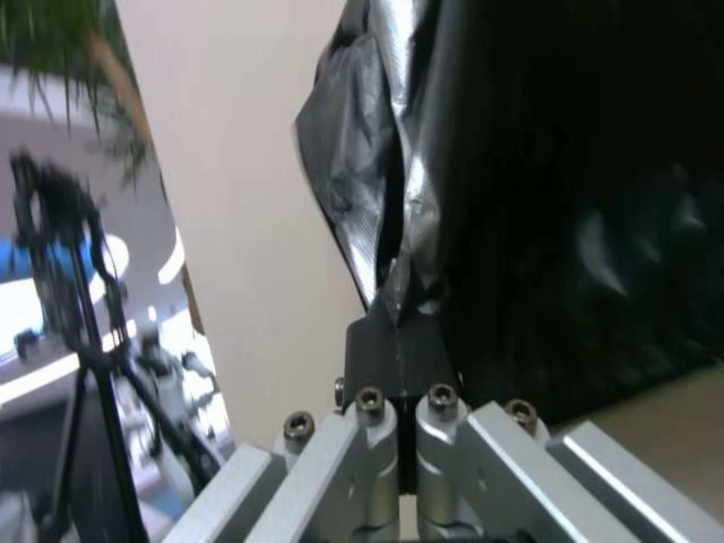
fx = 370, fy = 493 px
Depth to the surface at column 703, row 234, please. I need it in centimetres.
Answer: The depth is 24.3 cm.
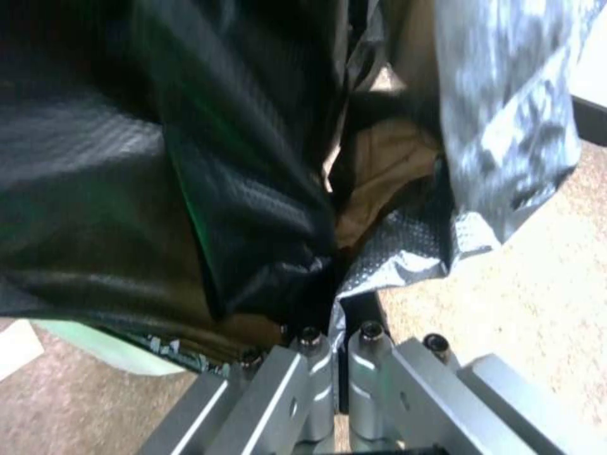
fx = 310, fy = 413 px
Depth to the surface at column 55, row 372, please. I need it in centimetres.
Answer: The depth is 28.9 cm.
